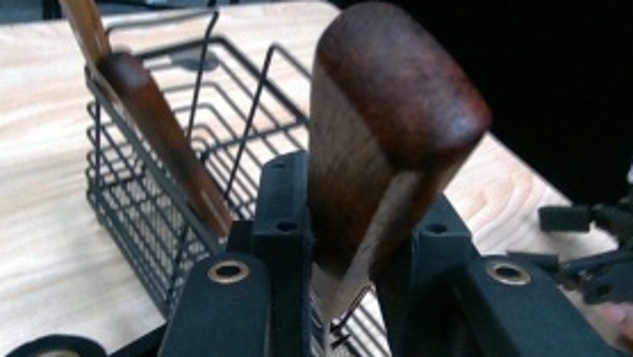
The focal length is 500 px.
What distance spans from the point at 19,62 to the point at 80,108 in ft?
0.24

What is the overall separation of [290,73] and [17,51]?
0.25 meters

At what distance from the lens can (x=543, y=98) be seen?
1.07 m

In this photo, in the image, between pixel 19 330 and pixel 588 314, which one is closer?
pixel 19 330

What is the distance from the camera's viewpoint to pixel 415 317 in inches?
3.20

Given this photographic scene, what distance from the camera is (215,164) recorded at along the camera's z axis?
0.38 meters

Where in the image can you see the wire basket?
(146, 158)

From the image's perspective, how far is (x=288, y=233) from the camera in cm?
7.9

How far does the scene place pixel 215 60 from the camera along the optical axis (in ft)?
1.58

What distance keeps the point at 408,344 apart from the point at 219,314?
35mm

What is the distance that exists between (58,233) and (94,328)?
7.1 centimetres

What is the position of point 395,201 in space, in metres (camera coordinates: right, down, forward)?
(0.010, 0.003, 0.061)

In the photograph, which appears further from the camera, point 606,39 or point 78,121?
point 606,39

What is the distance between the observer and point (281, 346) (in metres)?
0.08

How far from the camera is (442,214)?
3.36 inches

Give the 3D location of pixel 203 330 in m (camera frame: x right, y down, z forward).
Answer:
(-0.014, 0.019, 0.060)

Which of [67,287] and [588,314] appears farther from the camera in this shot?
[588,314]

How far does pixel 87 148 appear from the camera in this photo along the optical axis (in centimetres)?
35.6
